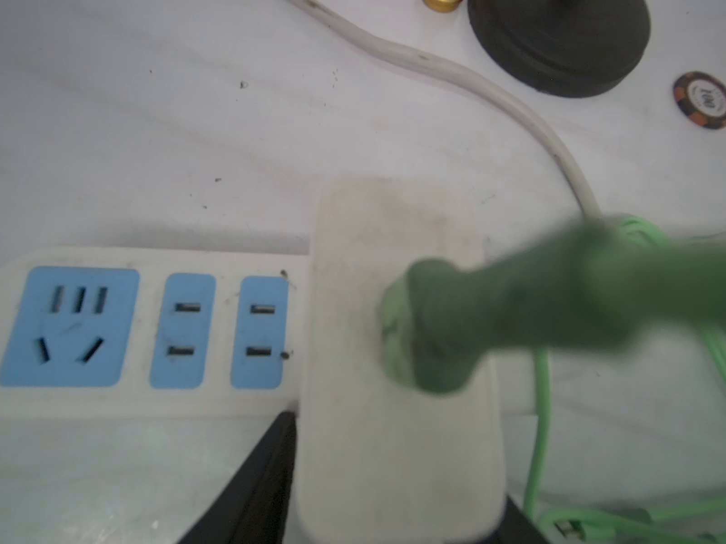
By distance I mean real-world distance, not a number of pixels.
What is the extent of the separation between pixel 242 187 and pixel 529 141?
6.11 inches

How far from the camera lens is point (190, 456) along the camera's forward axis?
11.5 cm

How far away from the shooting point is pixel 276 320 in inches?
3.98

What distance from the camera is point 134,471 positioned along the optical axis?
0.112 metres

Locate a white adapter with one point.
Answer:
(395, 425)

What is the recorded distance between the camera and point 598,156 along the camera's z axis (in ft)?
0.564

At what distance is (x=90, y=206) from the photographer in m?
0.131

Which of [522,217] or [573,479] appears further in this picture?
[522,217]

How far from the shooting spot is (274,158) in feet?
0.483

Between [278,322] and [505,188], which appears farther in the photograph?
[505,188]

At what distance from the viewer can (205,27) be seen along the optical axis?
161 millimetres

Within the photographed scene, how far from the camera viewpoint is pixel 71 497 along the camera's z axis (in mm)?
108

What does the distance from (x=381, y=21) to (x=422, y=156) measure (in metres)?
0.087

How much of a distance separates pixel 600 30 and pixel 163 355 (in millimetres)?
266

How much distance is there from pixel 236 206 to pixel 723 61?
13.16 inches

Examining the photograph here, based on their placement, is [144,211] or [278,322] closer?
[278,322]

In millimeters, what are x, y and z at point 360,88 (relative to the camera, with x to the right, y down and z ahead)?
(-2, -94, 163)

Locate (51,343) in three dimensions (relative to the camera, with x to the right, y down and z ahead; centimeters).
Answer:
(-9.4, 2.0, 9.3)

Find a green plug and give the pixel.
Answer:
[434,329]
